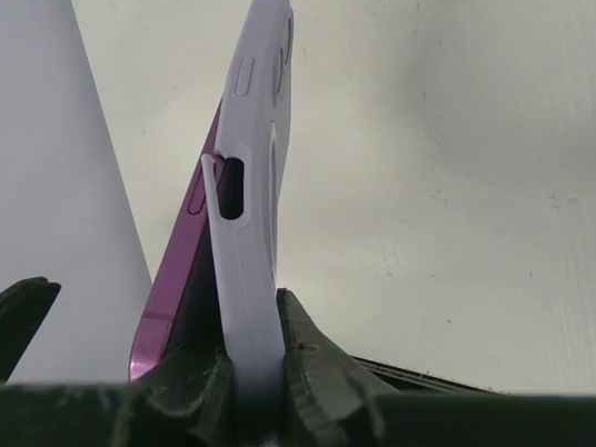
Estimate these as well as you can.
Operator: Who's closer to the camera, the spot at pixel (x=152, y=86) or the spot at pixel (x=515, y=276)?
Robot: the spot at pixel (x=515, y=276)
Operator: Can you tell how far the spot at pixel (x=224, y=417) is from the camera? No need to be exact.
Robot: approximately 8 cm
Operator: i need the depth for the spot at pixel (x=447, y=218)
No need to be exact.
Robot: approximately 27 cm
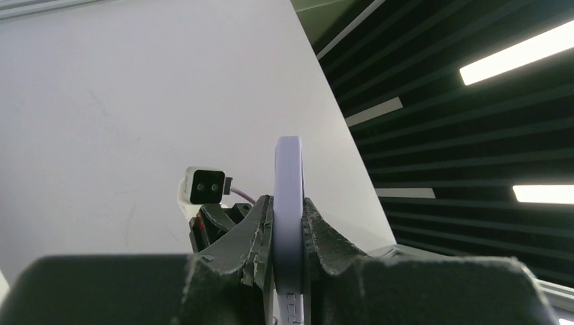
Operator: Who's closer to the camera, the spot at pixel (x=500, y=119) or the spot at pixel (x=254, y=22)?
Robot: the spot at pixel (x=254, y=22)
Operator: Can you tell how far the spot at pixel (x=168, y=26) is from the camera? No need to be exact.
Robot: approximately 73 cm
Operator: i need the depth for the spot at pixel (x=398, y=32)
No need to be exact.
Robot: approximately 152 cm
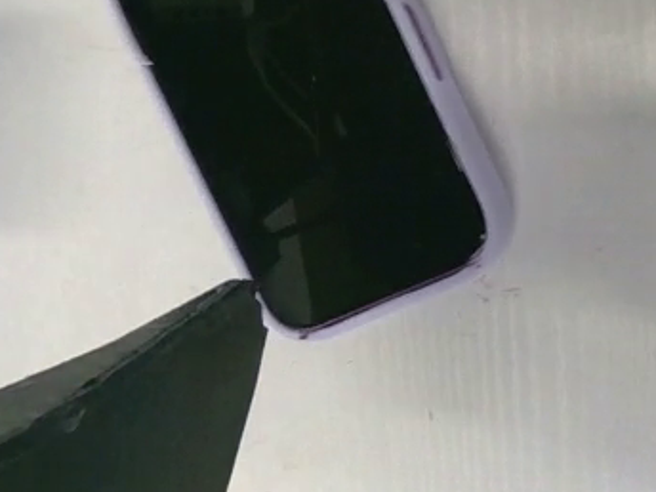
Operator: Who's closer to the camera, the spot at pixel (x=374, y=107) or the spot at pixel (x=142, y=203)?
Robot: the spot at pixel (x=374, y=107)
Operator: Can you tell how far the spot at pixel (x=584, y=10) is from the camera? No need to be exact.
Robot: approximately 18 cm
Operator: i need the depth for the spot at pixel (x=475, y=443)
No need to be exact.
Robot: approximately 22 cm
